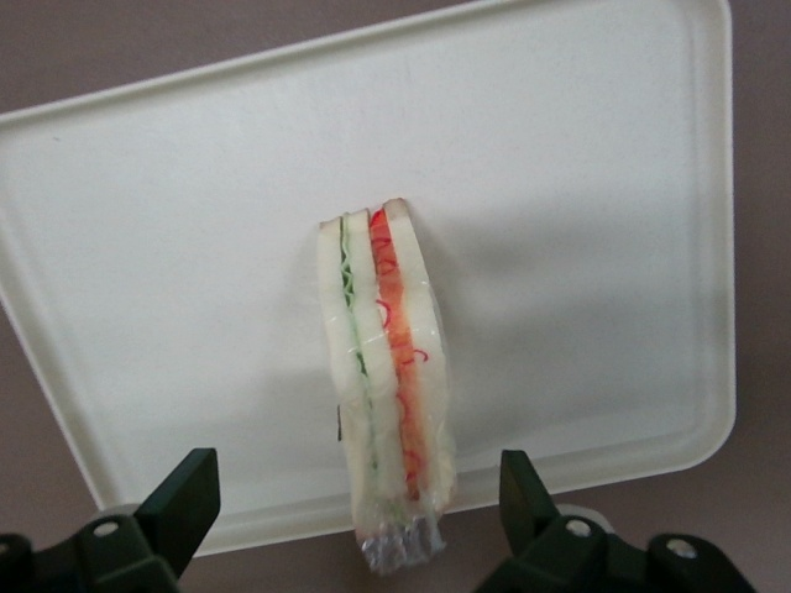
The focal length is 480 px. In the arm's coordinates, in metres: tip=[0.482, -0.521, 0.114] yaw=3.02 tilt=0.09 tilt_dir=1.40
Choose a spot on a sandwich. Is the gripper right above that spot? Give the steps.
Sandwich: pixel (384, 372)
Spot straight below the gripper: (367, 418)
Offset right in the image ≈ 0.007 m
Offset up in the image ≈ 0.015 m
Image right, in the arm's axes = (cos(yaw), sin(yaw)) = (cos(3.02), sin(3.02)) = (-0.993, 0.121)
Image up, in the arm's axes = (-sin(yaw), cos(yaw)) = (-0.121, -0.993)
Move = offset right × image right + offset up × image up = 0.007 × (-0.993, 0.121) + 0.015 × (-0.121, -0.993) = (-0.009, -0.014) m
Target = tip + move = (0.482, -0.521) + (-0.009, -0.014) = (0.473, -0.535) m
Distance to move = √((-0.009)² + (-0.014)²) = 0.017 m
Lined up (within 0.02 m)? 0.017 < 0.02, so yes
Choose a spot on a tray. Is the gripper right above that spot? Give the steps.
Tray: pixel (593, 185)
Spot straight below the gripper: (367, 418)
Offset right in the image ≈ 0.113 m
Offset up in the image ≈ 0.086 m
Image right, in the arm's axes = (cos(yaw), sin(yaw)) = (cos(3.02), sin(3.02)) = (-0.993, 0.121)
Image up, in the arm's axes = (-sin(yaw), cos(yaw)) = (-0.121, -0.993)
Move = offset right × image right + offset up × image up = 0.113 × (-0.993, 0.121) + 0.086 × (-0.121, -0.993) = (-0.123, -0.072) m
Target = tip + move = (0.482, -0.521) + (-0.123, -0.072) = (0.359, -0.593) m
Distance to move = √((-0.123)² + (-0.072)²) = 0.143 m
Lined up (within 0.02 m)? 0.143 ≥ 0.02, so no
